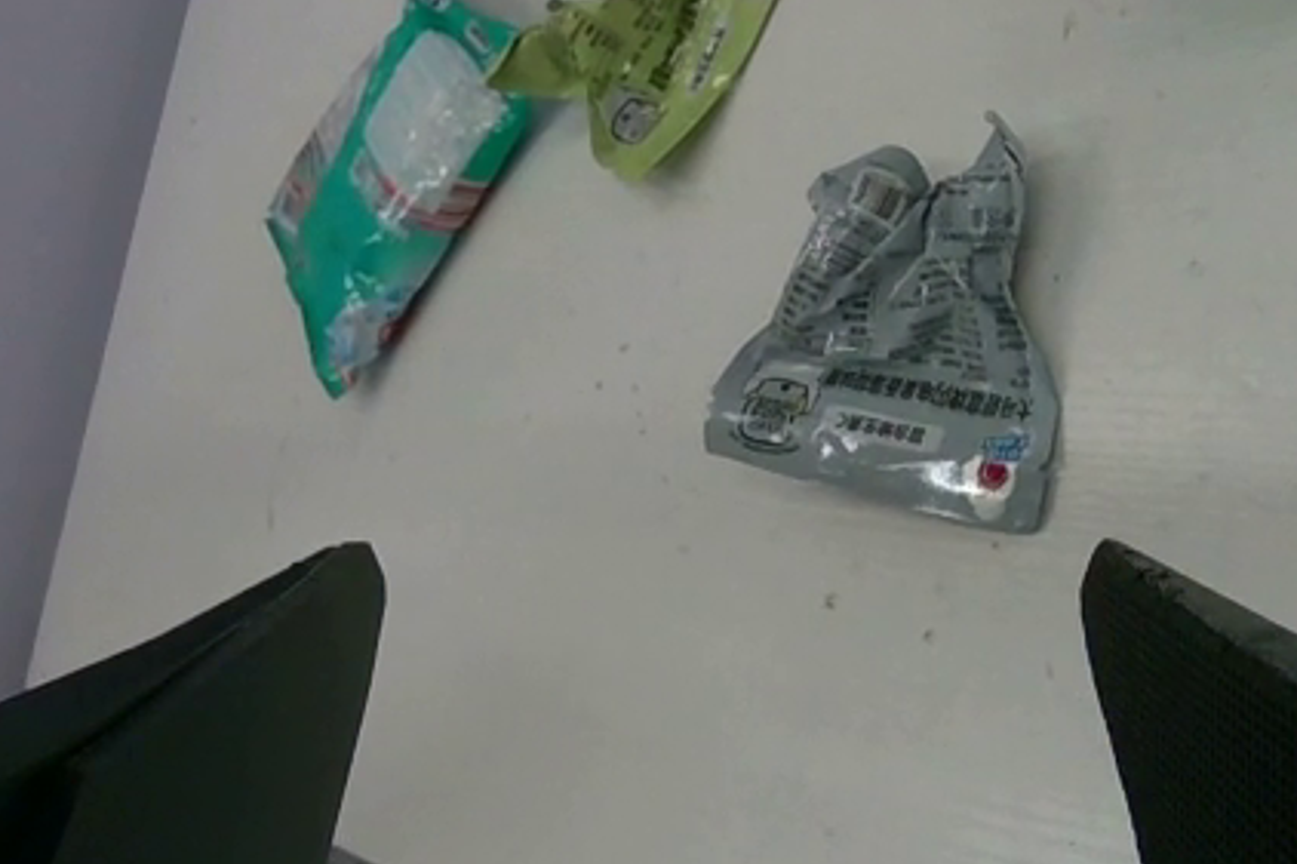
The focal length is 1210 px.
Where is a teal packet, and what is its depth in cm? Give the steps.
Position in the image: (413, 142)
Edge pixels: (317, 377), (464, 1)
Span in the image = sqrt((464 - 317)**2 + (377 - 1)**2) = 404 px
Real span ~ 16.3 cm
Depth = focal length * real span / span in the image = 1210 * 16.3 / 404 = 48.8 cm
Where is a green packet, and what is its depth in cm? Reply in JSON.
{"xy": [659, 50], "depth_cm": 40.5}
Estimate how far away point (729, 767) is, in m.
0.330
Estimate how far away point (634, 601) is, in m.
0.369
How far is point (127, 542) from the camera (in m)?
0.647
